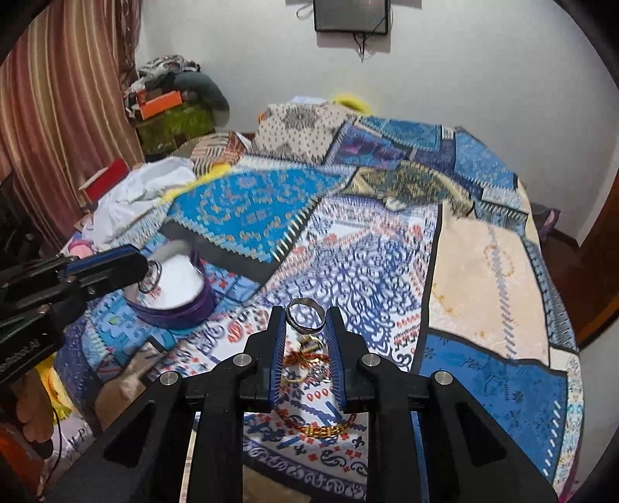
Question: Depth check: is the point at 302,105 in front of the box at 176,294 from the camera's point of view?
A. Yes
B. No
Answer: B. No

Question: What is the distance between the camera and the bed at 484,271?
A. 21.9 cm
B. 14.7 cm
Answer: A. 21.9 cm

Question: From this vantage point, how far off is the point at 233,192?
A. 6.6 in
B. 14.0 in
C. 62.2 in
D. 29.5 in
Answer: B. 14.0 in

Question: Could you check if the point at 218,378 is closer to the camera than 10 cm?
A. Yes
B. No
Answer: A. Yes

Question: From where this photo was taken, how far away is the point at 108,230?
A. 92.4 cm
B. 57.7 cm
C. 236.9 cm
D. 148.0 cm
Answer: B. 57.7 cm

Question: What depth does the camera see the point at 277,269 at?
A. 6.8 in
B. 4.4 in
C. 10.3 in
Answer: C. 10.3 in

